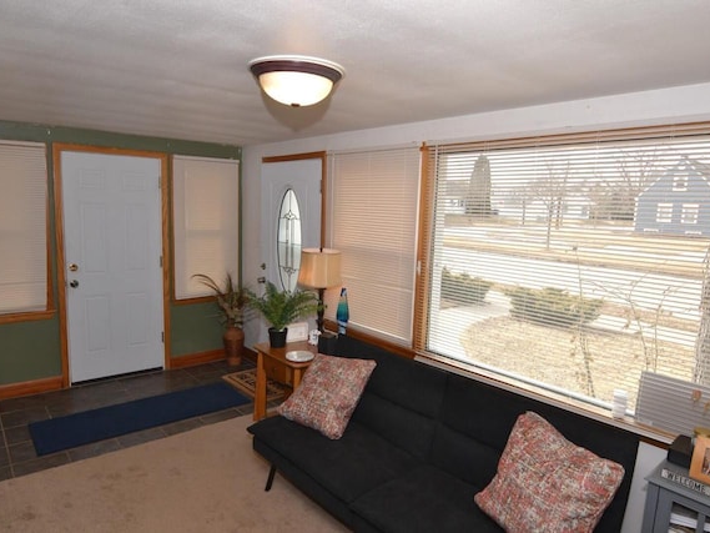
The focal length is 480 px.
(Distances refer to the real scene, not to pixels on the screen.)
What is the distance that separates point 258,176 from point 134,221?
49.9 inches

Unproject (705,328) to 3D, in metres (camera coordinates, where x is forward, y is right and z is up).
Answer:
(2.10, 1.57, -0.28)

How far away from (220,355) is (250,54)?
4.01m

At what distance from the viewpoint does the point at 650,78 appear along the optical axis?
2010 mm

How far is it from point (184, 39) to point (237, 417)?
298cm

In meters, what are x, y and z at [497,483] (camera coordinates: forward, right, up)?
(2.04, 0.61, -0.94)

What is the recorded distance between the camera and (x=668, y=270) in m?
2.18

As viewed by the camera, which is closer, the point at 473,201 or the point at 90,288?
the point at 473,201

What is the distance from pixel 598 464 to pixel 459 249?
156cm

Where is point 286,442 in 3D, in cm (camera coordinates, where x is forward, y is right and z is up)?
(266, -38, -98)

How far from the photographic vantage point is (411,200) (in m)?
3.32

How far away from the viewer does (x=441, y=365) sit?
3.19 m

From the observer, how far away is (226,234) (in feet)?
17.1

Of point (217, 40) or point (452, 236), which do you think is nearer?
point (217, 40)

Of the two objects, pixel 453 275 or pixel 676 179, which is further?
pixel 453 275

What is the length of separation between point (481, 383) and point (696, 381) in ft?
3.18

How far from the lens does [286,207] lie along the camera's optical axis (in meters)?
4.63

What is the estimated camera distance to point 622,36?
1.56 meters

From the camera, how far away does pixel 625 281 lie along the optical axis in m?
2.33

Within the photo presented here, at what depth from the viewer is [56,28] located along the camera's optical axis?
5.54ft

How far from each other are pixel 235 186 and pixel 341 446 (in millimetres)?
3385

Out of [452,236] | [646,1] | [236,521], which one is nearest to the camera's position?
[646,1]

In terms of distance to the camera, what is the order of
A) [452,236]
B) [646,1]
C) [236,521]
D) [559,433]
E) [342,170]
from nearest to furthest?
[646,1] → [559,433] → [236,521] → [452,236] → [342,170]
